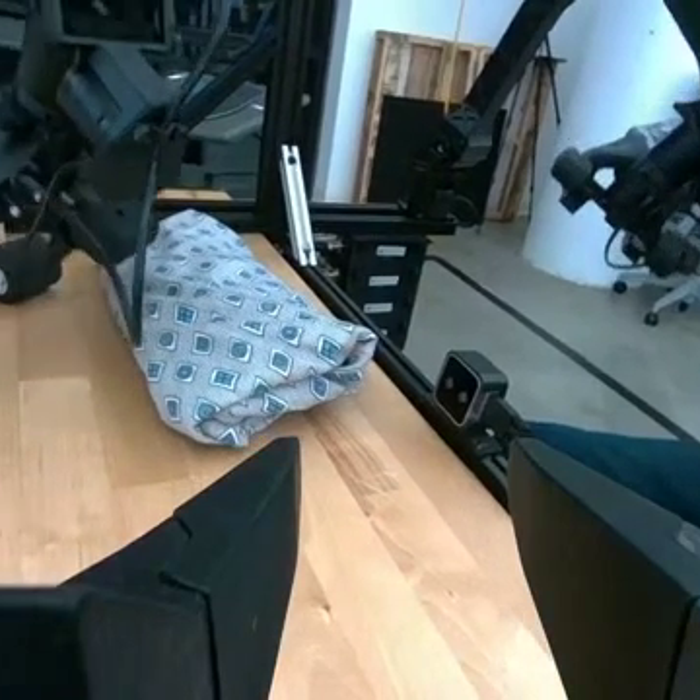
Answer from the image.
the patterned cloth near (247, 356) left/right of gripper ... left
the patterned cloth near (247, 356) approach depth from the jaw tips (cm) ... 31.9
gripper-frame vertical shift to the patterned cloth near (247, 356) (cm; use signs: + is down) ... 9.6
